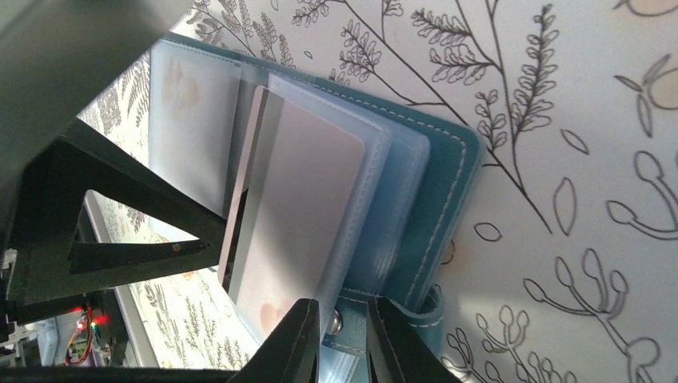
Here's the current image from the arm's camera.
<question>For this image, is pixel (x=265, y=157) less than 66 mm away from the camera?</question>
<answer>No</answer>
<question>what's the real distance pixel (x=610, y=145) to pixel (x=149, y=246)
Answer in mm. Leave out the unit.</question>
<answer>150</answer>
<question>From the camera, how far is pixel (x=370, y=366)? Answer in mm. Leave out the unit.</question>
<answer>86</answer>
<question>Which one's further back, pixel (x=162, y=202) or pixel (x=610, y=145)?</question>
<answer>pixel (x=162, y=202)</answer>
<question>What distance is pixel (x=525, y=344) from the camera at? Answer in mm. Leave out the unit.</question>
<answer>78</answer>
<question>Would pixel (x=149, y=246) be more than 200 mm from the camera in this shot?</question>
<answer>No</answer>
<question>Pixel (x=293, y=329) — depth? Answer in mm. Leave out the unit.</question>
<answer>73</answer>
